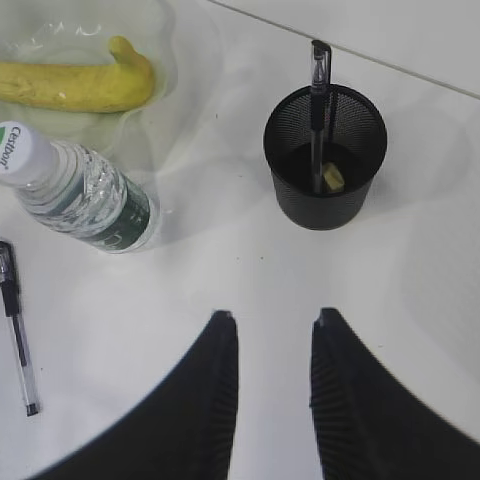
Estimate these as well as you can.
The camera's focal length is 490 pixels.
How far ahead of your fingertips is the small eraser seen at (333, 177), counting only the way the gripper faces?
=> The small eraser seen at (333, 177): 27.3 cm.
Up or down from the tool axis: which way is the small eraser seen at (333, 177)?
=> In gripper coordinates, pointing straight at the small eraser seen at (333, 177) requires the gripper to move down.
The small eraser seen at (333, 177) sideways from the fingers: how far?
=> For the small eraser seen at (333, 177): 5.5 cm right.
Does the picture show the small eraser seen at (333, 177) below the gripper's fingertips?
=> No.
